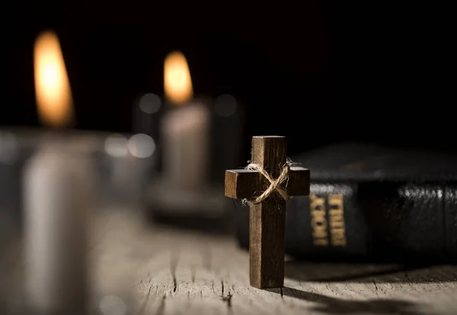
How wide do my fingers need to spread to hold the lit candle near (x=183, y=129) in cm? That'd be about 3.0 cm.
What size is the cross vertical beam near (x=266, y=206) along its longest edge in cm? 7.2 cm, roughly.
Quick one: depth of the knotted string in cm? Estimated at 46.8 cm.
